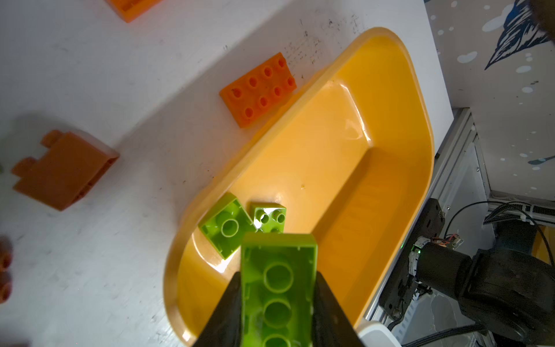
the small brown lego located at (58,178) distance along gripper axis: 20 mm
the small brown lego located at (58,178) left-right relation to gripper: left
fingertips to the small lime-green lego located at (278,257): 22 mm
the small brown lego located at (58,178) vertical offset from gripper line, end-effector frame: up 43 mm
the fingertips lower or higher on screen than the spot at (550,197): lower
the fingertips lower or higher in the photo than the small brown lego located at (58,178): lower
